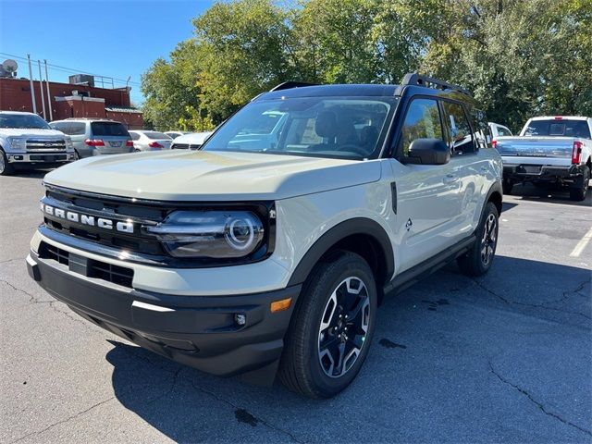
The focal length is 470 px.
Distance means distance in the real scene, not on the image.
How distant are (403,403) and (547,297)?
8.83 feet

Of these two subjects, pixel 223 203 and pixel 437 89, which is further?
pixel 437 89

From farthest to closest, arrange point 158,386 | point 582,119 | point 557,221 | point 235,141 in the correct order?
point 582,119 > point 557,221 > point 235,141 > point 158,386

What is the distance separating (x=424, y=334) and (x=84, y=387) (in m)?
2.49

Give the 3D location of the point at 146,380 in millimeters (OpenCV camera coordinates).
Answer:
(-956, 1015, 2988)

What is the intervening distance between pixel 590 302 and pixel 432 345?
83.7 inches

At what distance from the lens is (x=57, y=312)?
3973mm

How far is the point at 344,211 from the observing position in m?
2.69

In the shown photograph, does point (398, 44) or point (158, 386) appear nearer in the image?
point (158, 386)

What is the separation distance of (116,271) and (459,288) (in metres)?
3.68

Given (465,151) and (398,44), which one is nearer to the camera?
(465,151)

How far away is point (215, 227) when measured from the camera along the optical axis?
2.19 metres

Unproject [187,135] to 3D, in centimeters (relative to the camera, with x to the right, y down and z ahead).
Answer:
(-317, -252, 1362)

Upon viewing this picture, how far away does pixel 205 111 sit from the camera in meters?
39.9

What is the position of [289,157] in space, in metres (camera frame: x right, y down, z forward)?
(-0.05, -0.44, 3.19)

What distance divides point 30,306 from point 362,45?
840 inches

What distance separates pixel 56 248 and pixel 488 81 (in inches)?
867

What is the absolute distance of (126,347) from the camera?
11.2 ft

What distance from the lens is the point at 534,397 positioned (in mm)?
2916

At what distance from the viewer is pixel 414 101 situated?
365 centimetres

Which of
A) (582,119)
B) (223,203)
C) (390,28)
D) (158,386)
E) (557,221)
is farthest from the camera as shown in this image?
(390,28)

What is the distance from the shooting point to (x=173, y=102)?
4259 cm

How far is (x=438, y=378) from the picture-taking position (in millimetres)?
3090
